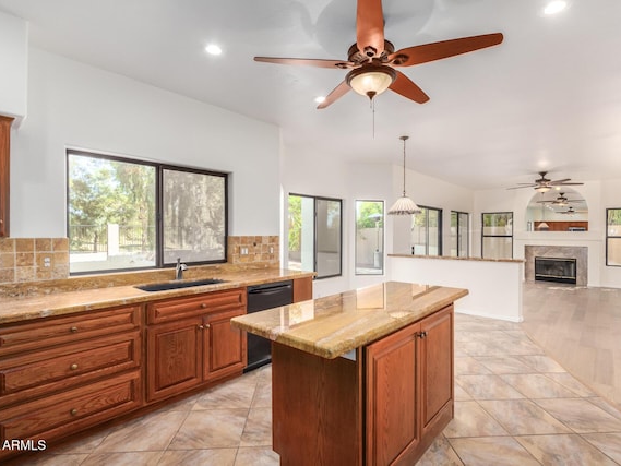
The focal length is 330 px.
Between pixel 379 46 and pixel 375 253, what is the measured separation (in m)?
5.23

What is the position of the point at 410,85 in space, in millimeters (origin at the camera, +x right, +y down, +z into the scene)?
(672, -981, 2185)

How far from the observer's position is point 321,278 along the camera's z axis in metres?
5.97

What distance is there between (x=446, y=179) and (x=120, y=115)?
7563 mm

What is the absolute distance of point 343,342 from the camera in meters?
1.37

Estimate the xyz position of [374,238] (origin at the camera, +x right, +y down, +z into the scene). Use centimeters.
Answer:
(132, 11, 668)

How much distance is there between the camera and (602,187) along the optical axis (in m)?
8.31

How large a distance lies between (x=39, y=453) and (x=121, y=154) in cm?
228

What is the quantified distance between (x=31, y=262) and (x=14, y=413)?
1.06m

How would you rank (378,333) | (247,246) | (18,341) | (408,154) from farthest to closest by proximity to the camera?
(408,154) > (247,246) > (18,341) > (378,333)

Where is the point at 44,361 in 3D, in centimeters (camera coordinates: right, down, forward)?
(-163, 79, 206)

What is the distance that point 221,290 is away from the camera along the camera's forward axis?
2.92m

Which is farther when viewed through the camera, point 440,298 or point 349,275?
point 349,275

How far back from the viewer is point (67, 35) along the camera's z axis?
7.85 ft

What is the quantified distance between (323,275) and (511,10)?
4699 millimetres

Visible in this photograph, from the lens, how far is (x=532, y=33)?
7.31 feet

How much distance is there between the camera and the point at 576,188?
8.62 m

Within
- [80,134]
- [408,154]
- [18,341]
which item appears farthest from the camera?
[408,154]

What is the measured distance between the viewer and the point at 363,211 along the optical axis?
6626mm

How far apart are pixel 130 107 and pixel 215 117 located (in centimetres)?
88

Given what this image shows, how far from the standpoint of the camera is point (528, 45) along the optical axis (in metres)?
2.37

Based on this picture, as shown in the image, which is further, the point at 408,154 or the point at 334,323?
the point at 408,154

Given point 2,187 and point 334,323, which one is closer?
point 334,323
